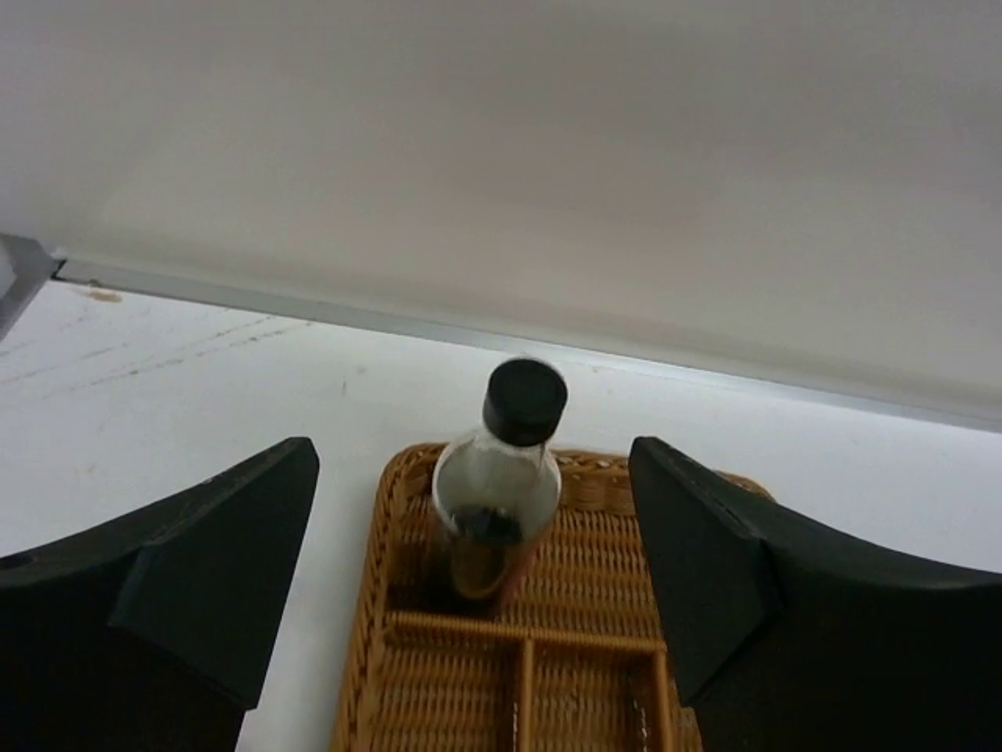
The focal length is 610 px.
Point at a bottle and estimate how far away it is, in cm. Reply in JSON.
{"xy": [495, 481], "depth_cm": 28.7}
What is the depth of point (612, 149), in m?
0.433
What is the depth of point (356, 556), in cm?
44.5
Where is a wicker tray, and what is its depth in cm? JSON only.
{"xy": [565, 672], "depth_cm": 40.9}
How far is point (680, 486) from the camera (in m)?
0.110
